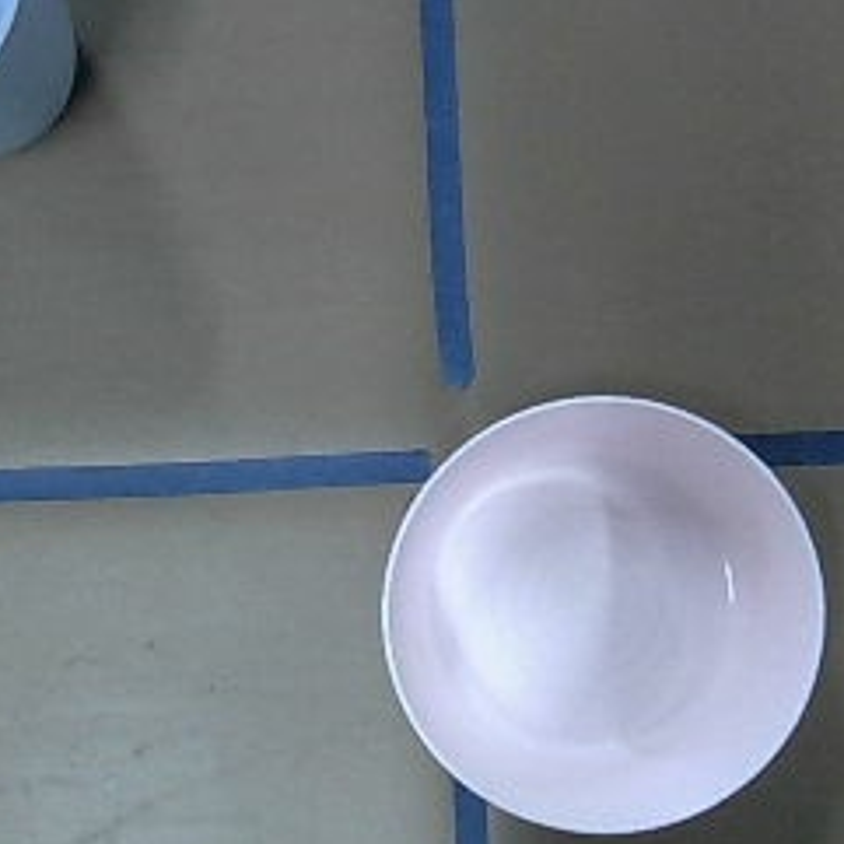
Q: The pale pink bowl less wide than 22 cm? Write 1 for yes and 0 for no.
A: 1
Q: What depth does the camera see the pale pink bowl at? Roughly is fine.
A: 48 cm
